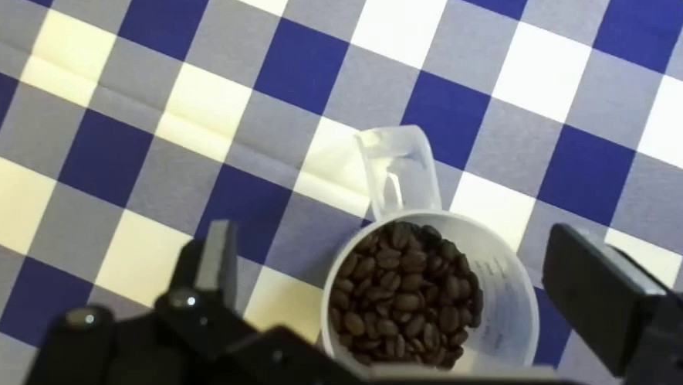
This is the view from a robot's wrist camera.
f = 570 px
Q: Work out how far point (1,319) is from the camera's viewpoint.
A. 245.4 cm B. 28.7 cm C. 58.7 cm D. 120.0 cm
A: B. 28.7 cm
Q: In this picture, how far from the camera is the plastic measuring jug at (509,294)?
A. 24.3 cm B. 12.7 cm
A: A. 24.3 cm
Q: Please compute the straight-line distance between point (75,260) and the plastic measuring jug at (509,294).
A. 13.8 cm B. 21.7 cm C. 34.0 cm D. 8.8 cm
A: B. 21.7 cm
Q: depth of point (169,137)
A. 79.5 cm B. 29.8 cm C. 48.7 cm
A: B. 29.8 cm
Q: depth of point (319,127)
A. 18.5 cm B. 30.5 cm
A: B. 30.5 cm
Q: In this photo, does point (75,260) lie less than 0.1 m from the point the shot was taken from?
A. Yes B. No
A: B. No
